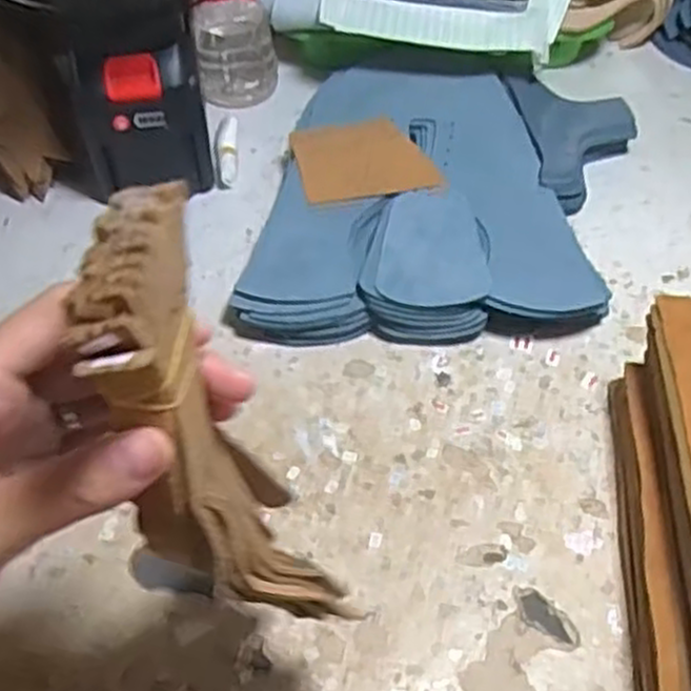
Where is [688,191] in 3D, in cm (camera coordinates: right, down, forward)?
(23.1, -10.3, 55.8)

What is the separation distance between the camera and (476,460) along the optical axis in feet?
1.428

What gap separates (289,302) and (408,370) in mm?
77

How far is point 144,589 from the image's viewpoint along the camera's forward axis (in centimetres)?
39.6

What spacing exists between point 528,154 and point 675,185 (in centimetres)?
10.9

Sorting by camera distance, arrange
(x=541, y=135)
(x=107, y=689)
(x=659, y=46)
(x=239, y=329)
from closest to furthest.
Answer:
(x=107, y=689) < (x=239, y=329) < (x=541, y=135) < (x=659, y=46)

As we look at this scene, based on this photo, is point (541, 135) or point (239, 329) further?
point (541, 135)

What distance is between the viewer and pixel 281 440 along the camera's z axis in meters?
0.446

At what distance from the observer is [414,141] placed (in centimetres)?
55.9

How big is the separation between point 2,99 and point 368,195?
23.6cm

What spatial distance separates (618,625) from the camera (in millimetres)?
380

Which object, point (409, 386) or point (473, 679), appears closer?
point (473, 679)

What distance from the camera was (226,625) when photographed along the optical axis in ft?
1.252

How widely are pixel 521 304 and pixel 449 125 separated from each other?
6.35 inches

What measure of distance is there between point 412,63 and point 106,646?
0.437 m

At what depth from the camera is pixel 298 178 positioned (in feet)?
1.766

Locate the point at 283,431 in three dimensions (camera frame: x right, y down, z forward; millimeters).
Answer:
(-33, 46, 449)

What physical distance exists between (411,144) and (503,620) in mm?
301

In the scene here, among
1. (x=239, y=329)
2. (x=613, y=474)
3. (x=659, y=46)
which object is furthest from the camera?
(x=659, y=46)

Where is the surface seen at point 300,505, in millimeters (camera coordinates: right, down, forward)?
(-22, 80, 418)

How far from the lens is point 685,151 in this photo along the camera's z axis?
0.583m

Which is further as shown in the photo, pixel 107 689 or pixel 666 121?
pixel 666 121

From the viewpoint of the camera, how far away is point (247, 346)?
48.7 cm
